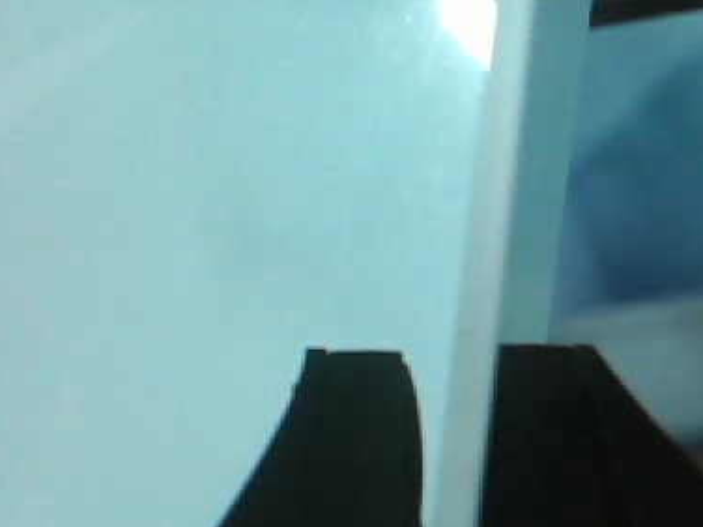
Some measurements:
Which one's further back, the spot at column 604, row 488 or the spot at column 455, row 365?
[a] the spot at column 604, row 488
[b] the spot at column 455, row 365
b
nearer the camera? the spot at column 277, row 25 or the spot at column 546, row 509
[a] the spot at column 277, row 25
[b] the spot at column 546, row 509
b
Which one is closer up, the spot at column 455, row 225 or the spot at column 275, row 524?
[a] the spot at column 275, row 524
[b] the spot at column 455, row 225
a
